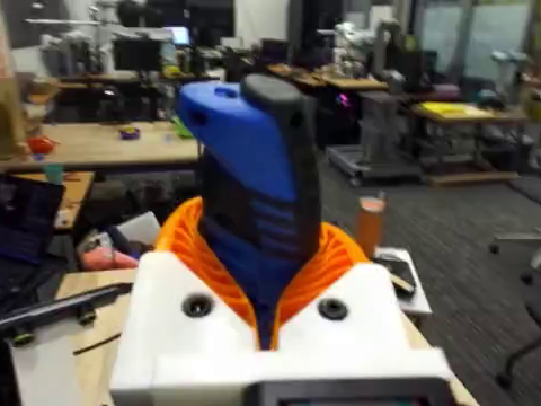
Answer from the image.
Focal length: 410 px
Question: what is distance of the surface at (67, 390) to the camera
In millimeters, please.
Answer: Maybe 424 millimeters.

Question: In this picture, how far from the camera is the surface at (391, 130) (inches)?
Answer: Roughly 170.8 inches from the viewpoint.

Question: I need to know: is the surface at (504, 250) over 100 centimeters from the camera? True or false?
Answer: true

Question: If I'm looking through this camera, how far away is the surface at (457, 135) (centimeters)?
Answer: I'd estimate 464.4 centimeters.

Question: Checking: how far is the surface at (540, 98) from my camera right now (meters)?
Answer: Estimated at 4.233 meters.

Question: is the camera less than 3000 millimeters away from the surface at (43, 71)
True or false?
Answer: false

